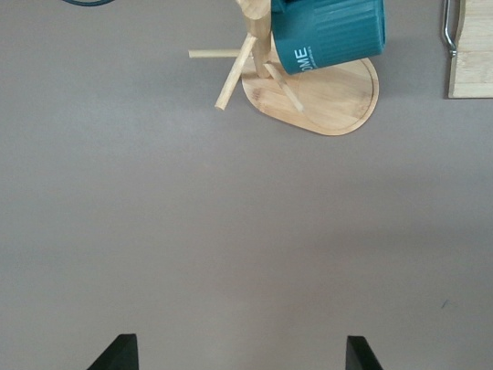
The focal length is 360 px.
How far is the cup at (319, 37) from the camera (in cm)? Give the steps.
Physical size ≈ 10.3 cm
Opposite edges: (274, 37), (384, 37)
Size in the image = 384 - 274 = 110 px
Depth = focal length × physical size / size in the image = 360 × 10.3 / 110 = 33.7 cm
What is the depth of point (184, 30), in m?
0.553
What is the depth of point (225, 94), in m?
0.325
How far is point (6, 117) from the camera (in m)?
0.588
